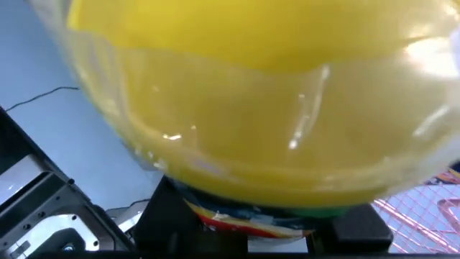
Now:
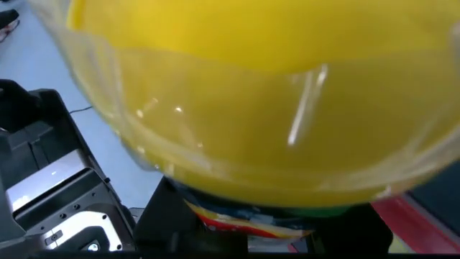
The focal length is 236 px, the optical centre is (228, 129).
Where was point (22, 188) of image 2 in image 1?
out of view
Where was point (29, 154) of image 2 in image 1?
out of view
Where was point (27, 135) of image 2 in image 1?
out of view
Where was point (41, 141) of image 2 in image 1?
out of view
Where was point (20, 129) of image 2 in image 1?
out of view
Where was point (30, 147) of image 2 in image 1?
out of view
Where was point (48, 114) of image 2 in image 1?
out of view
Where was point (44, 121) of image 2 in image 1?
out of view
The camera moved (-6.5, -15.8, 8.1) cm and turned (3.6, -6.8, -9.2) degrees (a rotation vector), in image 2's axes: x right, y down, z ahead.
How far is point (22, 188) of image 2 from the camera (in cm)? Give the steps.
Same point in image 1: out of view, so can't triangulate
Estimated depth ≈ 41.7 cm
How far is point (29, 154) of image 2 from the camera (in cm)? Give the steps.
Same point in image 1: out of view, so can't triangulate
Estimated depth ≈ 45.4 cm
